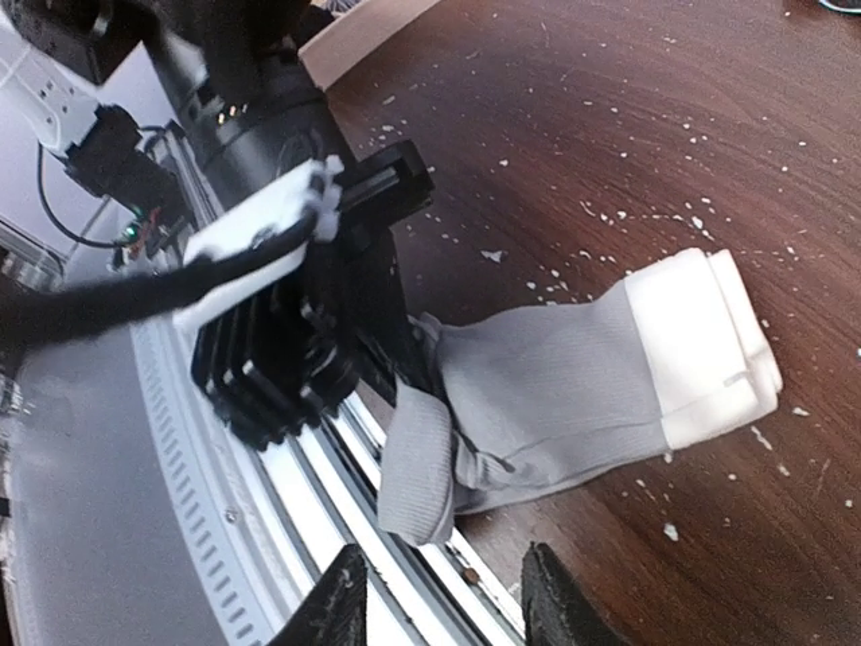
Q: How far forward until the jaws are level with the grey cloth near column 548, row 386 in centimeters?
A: 9.4
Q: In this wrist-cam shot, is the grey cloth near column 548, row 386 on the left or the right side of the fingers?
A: right
